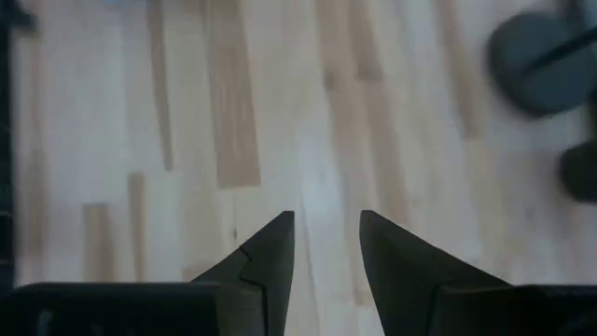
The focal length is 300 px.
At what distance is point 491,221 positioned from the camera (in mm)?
366

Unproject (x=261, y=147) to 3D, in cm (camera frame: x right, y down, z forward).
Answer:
(-4.1, -2.5, 32.1)

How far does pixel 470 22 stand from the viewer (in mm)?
398

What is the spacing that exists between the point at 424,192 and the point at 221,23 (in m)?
0.30

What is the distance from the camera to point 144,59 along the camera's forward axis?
1.011ft

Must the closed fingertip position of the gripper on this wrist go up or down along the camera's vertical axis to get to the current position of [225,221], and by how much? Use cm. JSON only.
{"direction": "down", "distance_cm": 3.3}

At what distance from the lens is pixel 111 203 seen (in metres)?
0.28

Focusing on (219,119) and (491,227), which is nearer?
(219,119)

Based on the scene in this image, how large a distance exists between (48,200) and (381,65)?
374 millimetres

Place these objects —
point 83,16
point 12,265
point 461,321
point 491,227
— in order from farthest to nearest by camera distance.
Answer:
point 491,227 → point 83,16 → point 12,265 → point 461,321

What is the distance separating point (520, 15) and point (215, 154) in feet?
1.38

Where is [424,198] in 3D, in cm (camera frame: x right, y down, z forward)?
(14.5, 3.3, 35.2)

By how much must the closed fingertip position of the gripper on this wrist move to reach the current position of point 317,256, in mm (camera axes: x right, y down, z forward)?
(7, 72, 209)

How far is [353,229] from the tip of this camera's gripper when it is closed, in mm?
230

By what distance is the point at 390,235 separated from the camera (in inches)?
3.29

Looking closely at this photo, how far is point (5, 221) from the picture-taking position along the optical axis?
0.26 m

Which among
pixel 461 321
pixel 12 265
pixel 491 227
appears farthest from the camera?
pixel 491 227

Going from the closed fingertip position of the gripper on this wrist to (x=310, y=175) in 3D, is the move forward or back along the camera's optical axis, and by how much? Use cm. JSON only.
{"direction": "forward", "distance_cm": 21.9}

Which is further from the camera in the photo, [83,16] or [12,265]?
[83,16]

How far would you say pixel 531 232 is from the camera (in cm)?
37.5

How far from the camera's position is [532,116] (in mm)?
399

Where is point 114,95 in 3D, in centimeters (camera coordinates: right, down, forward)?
(-18.5, -7.4, 29.8)

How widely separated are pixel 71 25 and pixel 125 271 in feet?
0.81

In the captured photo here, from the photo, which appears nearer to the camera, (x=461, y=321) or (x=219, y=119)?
(x=461, y=321)

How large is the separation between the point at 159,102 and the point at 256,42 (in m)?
0.12

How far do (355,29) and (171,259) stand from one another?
327mm

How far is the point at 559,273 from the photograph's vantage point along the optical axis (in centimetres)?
37.6
